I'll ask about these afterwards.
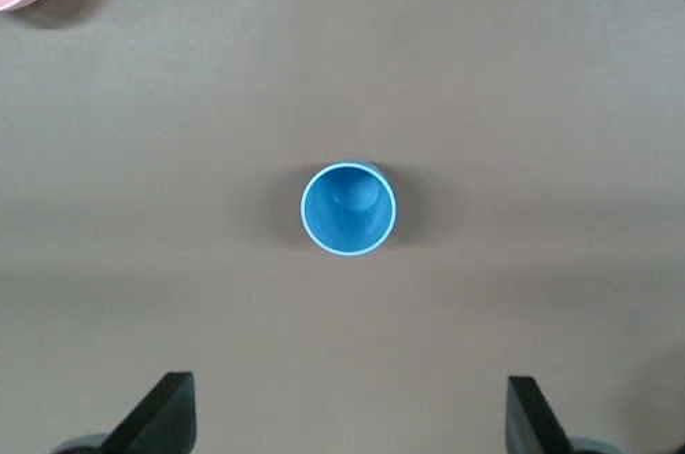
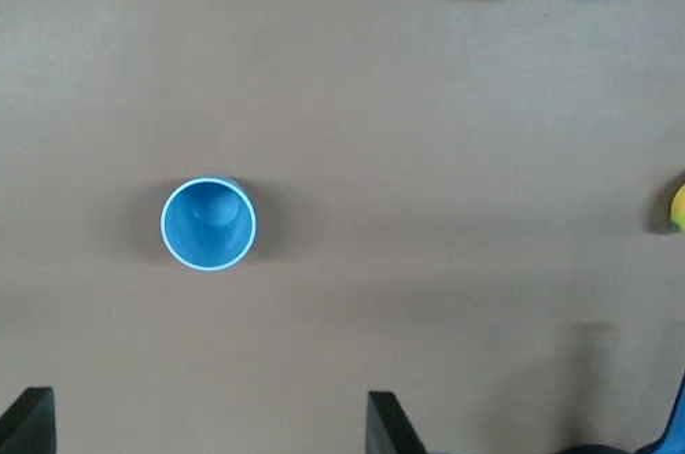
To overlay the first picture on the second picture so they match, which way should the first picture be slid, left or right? left
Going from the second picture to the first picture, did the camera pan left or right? left
